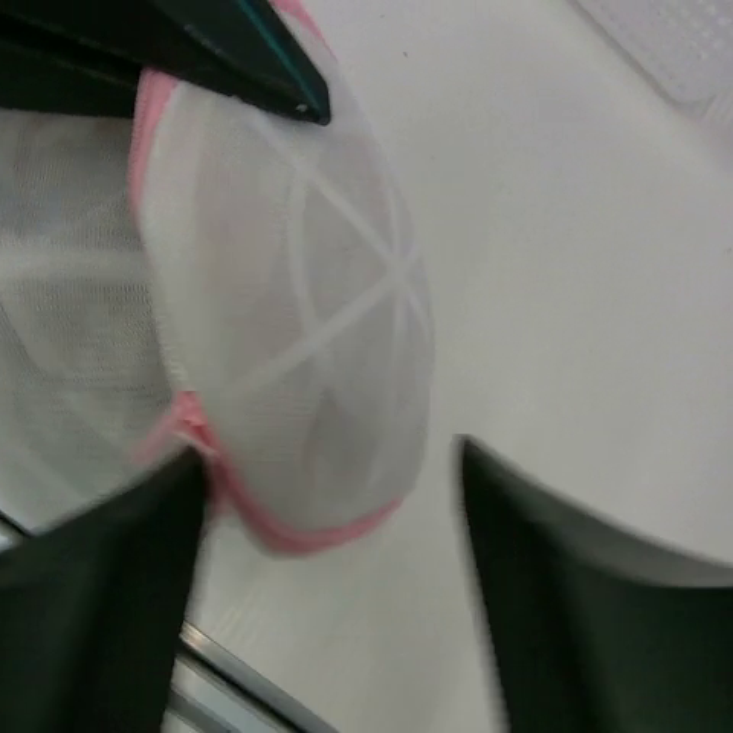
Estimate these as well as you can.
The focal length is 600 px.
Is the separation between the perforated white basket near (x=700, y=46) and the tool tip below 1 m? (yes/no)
yes
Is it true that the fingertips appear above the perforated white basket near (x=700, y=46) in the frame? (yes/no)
no
